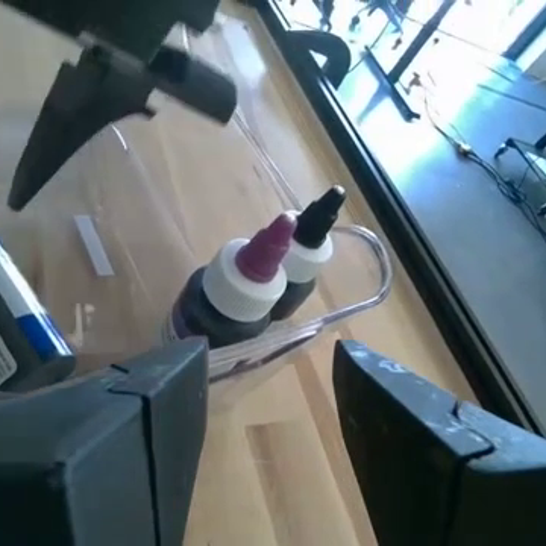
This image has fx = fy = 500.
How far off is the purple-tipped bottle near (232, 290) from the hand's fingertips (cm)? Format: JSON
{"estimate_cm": 5.9}
